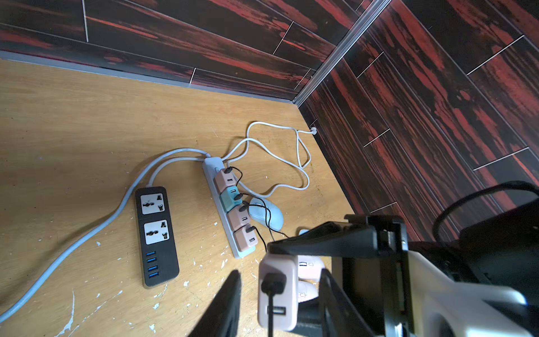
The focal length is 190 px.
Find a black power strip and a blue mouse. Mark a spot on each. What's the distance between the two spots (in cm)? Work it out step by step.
Black power strip: pixel (158, 247), depth ≈ 32.0 cm
Blue mouse: pixel (257, 212), depth ≈ 46.7 cm
Offset across the image ≈ 15.6 cm
Depth offset = 46.7 − 32.0 = 14.7 cm
Total distance = √(offset across the image² + depth offset²) = √(15.6² + 14.7²) = 21.4 cm
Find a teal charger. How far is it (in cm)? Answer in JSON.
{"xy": [231, 191], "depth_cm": 40.8}
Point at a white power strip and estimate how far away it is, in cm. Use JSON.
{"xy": [212, 165], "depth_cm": 45.8}
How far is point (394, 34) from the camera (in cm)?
63.9
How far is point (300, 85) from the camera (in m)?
0.860
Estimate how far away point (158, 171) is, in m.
0.403
